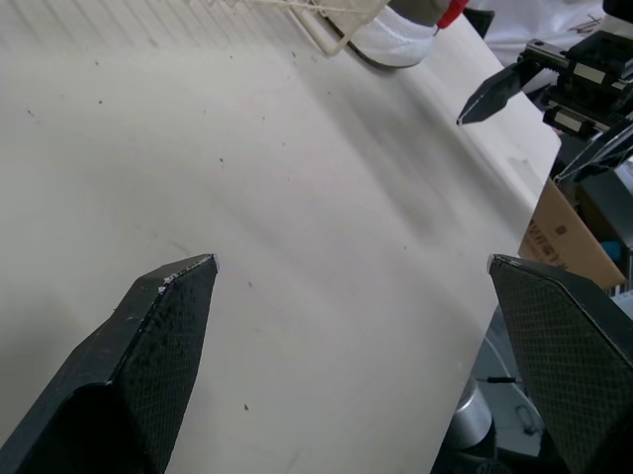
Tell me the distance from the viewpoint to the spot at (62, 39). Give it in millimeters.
The depth is 148 mm.

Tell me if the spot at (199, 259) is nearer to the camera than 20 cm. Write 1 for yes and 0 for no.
1

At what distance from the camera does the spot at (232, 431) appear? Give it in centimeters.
Close to 11.7 cm.

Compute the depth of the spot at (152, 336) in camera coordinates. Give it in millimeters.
66 mm, roughly.

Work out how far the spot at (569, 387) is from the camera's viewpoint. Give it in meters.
Close to 0.069 m.

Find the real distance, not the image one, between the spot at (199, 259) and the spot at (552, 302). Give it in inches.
I'd say 3.1 in.

